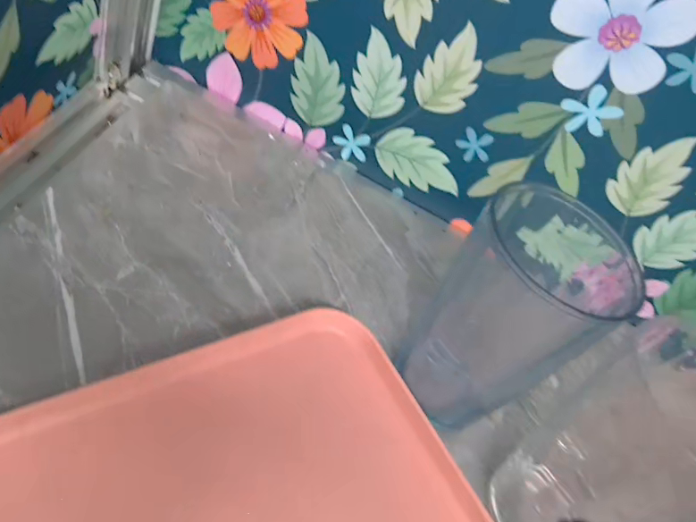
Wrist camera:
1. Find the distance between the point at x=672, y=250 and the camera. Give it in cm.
I'd say 51.2 cm.
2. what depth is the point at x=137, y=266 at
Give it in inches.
Somewhere near 14.9 in.
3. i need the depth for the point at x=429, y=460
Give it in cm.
38.2 cm from the camera.
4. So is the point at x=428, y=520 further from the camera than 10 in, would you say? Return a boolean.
True
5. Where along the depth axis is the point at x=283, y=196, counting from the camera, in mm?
467 mm, roughly.
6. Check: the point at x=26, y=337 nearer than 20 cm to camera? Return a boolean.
False
